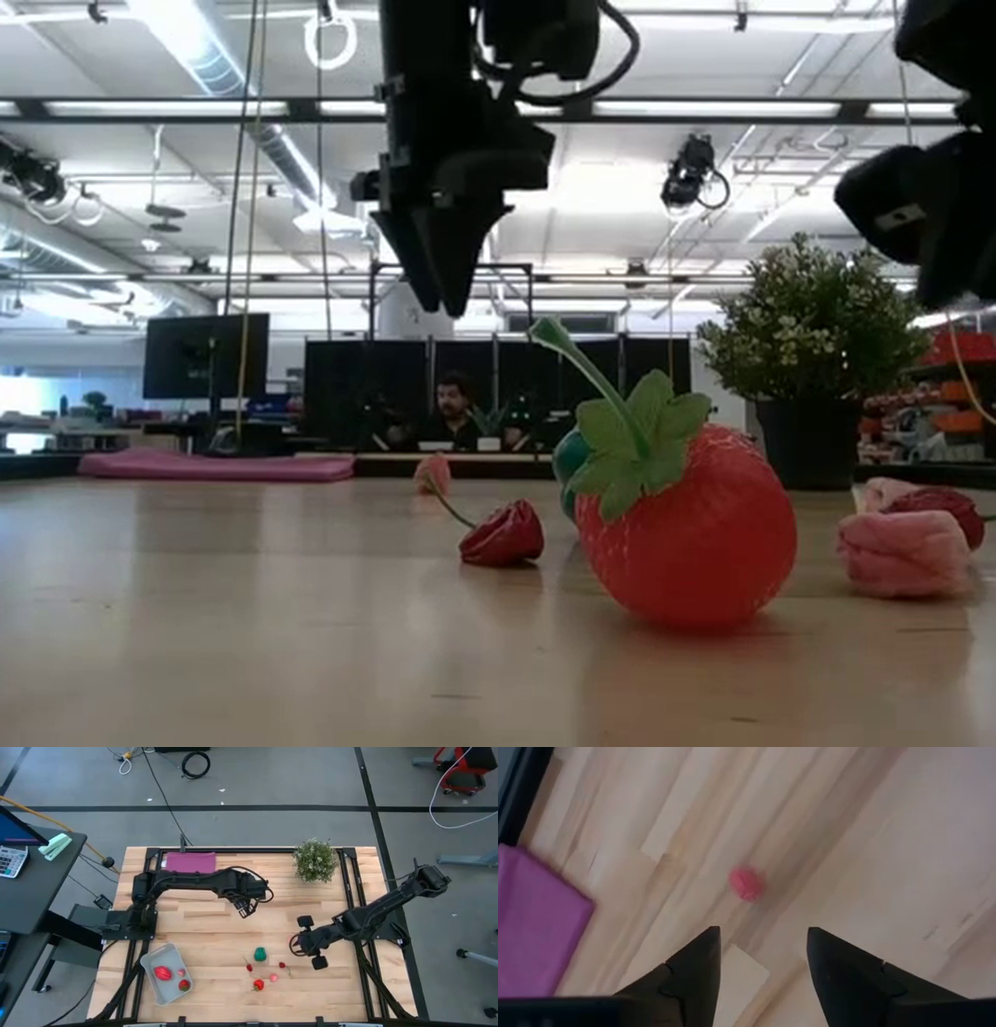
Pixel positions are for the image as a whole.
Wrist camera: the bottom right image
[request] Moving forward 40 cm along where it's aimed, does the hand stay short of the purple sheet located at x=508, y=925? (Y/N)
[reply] N
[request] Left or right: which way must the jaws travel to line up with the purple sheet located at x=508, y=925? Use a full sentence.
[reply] Relative to my fingers, the purple sheet located at x=508, y=925 is on my left.
